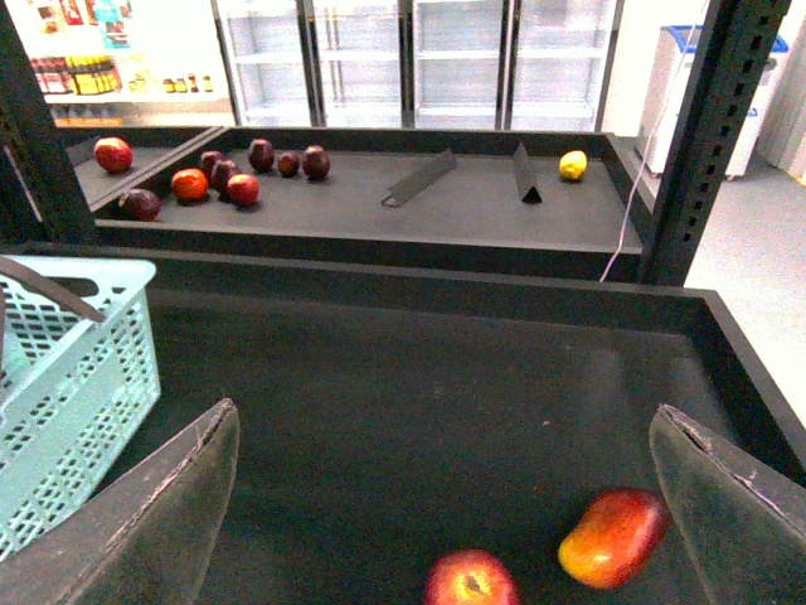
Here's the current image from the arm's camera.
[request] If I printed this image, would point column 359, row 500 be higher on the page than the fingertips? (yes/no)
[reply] No.
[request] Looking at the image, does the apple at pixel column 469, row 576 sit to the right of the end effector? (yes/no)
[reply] yes
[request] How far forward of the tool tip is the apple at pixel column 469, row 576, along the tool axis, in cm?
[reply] 16.7 cm more.
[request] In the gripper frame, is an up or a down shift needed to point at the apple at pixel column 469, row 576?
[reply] Go down.
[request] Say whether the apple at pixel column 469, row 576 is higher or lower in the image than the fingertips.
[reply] In the image, the apple at pixel column 469, row 576 appears lower than the fingertips.
